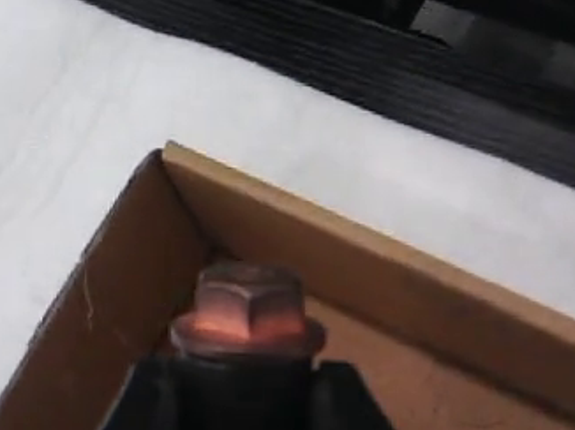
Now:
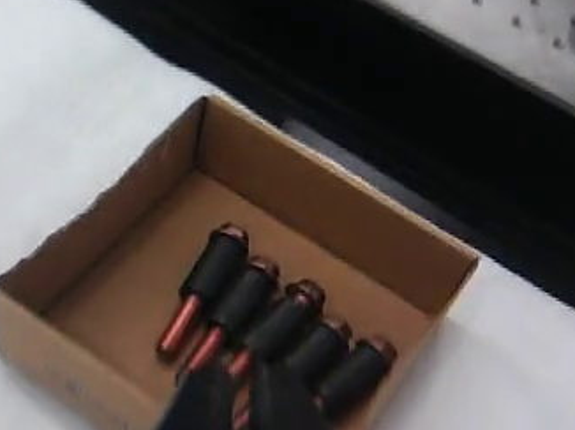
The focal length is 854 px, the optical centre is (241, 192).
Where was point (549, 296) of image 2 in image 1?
out of view
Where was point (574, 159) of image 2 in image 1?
out of view
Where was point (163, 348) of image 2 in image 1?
out of view
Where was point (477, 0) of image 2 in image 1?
out of view
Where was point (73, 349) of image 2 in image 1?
out of view
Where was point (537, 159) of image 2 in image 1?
out of view
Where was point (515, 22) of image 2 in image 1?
out of view
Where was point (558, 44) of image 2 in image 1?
out of view
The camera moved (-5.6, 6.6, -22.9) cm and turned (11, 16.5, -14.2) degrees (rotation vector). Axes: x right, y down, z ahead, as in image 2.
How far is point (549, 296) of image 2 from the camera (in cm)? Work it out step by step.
Same point in image 1: out of view, so can't triangulate
Depth ≈ 43.6 cm
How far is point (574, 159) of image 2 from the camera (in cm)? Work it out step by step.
Same point in image 1: out of view, so can't triangulate
Depth ≈ 45.2 cm
